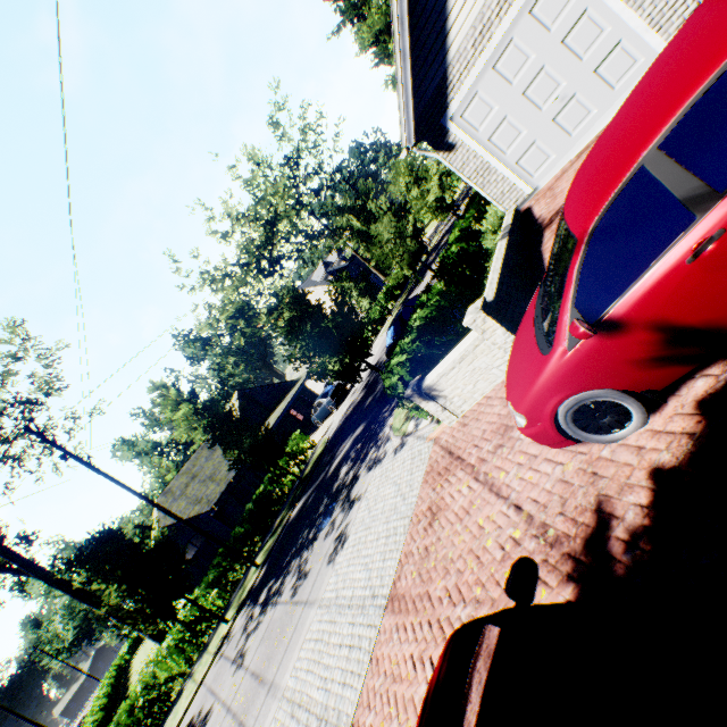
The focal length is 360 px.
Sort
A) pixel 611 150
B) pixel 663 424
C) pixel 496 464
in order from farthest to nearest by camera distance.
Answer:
pixel 496 464 > pixel 663 424 > pixel 611 150

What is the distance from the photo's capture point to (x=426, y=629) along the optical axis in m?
4.98

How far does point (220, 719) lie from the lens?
33.1 ft

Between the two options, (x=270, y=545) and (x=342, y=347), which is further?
(x=270, y=545)

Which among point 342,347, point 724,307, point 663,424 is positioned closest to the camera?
point 724,307

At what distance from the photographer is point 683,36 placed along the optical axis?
2.52 m

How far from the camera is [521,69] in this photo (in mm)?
8203

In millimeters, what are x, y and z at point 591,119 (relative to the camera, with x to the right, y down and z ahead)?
(5218, -5582, 8328)

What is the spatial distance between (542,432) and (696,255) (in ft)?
6.67

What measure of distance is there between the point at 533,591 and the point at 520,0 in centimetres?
1055

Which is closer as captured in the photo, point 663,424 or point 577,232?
point 577,232

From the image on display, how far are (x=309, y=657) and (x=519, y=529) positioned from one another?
251 inches

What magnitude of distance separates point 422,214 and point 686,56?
23230 millimetres

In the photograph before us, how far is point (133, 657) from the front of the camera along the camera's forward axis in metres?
53.8

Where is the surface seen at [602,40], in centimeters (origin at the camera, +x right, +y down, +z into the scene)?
(491, -664, 747)

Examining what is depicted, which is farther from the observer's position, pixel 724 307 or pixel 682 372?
pixel 682 372

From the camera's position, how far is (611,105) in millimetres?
8047

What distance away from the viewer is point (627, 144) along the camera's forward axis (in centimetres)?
254

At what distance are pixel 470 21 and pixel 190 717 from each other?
2207 cm

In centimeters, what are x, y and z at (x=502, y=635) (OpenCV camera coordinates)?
(56, 110, 147)

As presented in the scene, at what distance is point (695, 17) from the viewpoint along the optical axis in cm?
251

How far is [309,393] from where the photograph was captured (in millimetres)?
38812

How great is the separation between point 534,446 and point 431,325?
6.43m
